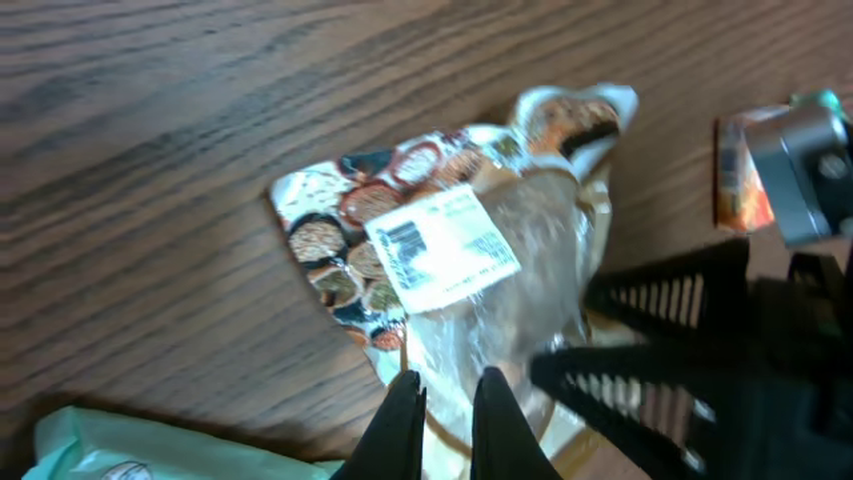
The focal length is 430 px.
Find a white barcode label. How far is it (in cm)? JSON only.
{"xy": [440, 250], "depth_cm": 16.8}
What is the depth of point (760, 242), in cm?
32.4
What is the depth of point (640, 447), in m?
0.15
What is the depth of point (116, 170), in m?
0.13
